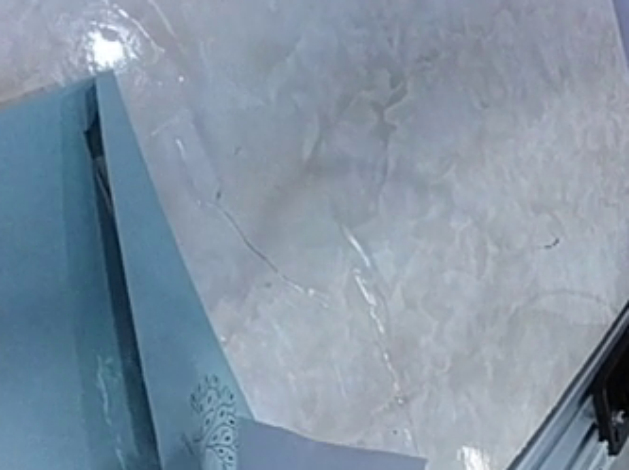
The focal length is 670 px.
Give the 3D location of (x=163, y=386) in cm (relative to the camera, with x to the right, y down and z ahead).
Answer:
(-4.8, 4.7, 20.2)

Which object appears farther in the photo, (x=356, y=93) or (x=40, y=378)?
(x=356, y=93)

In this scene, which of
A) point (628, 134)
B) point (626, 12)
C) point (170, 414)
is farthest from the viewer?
point (626, 12)

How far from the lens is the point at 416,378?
0.975 ft

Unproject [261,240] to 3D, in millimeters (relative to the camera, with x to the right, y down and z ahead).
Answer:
(-19, 2, 239)

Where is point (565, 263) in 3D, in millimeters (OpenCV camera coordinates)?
(166, 20, 423)

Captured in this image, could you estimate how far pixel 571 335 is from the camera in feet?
1.392

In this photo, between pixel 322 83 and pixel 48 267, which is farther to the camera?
pixel 322 83

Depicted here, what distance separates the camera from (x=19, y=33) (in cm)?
17.6

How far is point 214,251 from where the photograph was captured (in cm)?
22.4

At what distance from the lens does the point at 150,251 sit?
205 millimetres

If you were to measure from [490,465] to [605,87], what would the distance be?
1.098 feet

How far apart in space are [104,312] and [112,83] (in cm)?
6.9

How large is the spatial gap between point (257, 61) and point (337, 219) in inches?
2.76

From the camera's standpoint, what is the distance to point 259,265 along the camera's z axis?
0.237 meters

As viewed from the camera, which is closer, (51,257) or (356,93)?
(51,257)

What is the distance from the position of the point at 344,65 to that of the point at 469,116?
9.9cm

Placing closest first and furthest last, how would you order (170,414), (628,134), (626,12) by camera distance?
(170,414)
(628,134)
(626,12)

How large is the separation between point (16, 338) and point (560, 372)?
34.2cm

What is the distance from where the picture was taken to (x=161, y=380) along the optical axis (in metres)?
0.202

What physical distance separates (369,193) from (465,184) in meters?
0.079

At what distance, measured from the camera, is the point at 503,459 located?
0.350 m

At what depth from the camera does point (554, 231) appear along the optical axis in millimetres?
414
